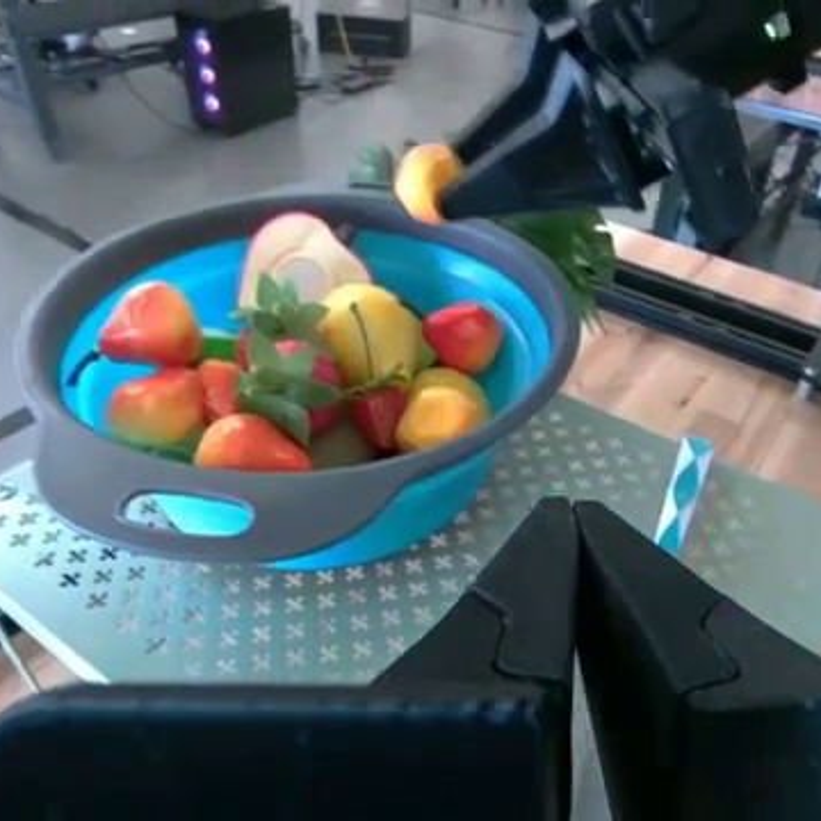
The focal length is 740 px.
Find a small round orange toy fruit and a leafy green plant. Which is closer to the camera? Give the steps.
Small round orange toy fruit: at (432, 167), depth ≈ 29.2 cm
Leafy green plant: at (568, 236), depth ≈ 41.1 cm
Compare the depths: 29.2 < 41.1
Closer to the camera: small round orange toy fruit
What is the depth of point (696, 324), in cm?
69.3
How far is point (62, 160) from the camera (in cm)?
308.7
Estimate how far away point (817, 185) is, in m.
2.512
